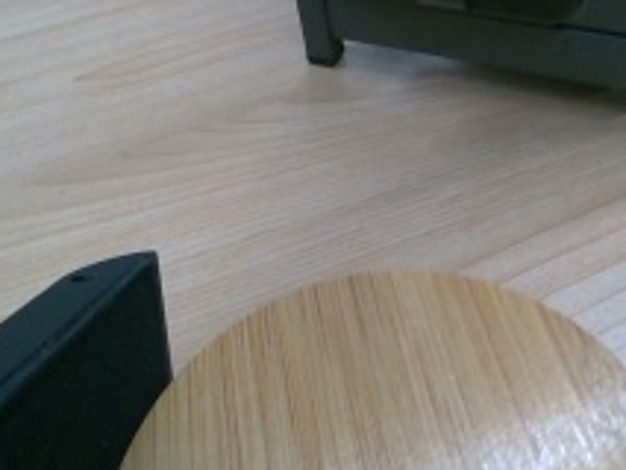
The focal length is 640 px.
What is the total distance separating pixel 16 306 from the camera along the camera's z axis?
0.664 ft

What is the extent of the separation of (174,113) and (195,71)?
0.086 ft

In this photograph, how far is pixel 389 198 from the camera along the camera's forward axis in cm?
21.1

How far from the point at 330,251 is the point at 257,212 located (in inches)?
1.17

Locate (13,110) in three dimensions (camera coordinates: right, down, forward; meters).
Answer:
(-0.115, -0.049, 0.265)

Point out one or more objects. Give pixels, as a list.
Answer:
- round wooden lid (409,442)

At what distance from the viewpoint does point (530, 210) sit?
20.0cm

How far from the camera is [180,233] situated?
0.210m

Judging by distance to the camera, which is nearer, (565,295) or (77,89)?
(565,295)

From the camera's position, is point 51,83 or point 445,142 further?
point 51,83

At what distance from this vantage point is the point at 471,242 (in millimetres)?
196

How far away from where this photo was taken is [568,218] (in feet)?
0.643

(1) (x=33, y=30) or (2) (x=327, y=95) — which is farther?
(1) (x=33, y=30)

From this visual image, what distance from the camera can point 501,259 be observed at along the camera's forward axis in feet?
0.623

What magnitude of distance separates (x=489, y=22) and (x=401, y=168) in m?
0.061

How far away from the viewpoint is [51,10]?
31.4cm

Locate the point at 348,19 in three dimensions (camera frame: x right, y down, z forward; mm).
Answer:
(14, -83, 245)

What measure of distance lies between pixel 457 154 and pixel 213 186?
0.279 feet
